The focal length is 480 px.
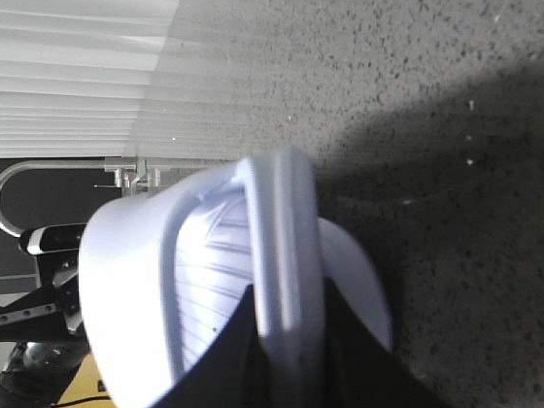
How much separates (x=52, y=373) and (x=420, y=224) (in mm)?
420

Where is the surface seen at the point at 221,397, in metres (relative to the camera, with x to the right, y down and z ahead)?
(-0.007, 0.028, 0.070)

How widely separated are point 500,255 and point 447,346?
40 millimetres

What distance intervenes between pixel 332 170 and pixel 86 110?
41.37 inches

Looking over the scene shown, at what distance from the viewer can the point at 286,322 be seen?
0.089 metres

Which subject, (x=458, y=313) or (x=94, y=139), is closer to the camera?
(x=458, y=313)

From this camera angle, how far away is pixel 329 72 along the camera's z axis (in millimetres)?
242

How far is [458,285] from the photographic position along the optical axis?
158 millimetres

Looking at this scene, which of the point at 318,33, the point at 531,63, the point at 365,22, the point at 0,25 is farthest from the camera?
the point at 0,25

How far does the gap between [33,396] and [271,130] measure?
35.7cm

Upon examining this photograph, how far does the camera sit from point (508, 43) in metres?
0.137

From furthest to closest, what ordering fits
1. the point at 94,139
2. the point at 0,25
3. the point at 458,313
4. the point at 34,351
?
the point at 94,139 > the point at 0,25 > the point at 34,351 > the point at 458,313

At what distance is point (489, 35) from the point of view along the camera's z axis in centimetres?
14.4

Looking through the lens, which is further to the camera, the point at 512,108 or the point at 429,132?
the point at 429,132

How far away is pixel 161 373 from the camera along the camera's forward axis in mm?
151

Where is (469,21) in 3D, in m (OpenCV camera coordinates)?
(0.063, -0.058, 0.151)

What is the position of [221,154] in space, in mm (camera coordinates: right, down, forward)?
(-49, -47, 455)

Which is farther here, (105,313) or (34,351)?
(34,351)

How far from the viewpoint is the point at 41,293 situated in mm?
401

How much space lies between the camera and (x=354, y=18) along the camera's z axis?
219mm

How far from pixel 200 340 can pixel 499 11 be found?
0.464 feet

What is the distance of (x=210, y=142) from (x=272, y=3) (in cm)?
20.2

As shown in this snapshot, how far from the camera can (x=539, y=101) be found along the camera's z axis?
12.8cm
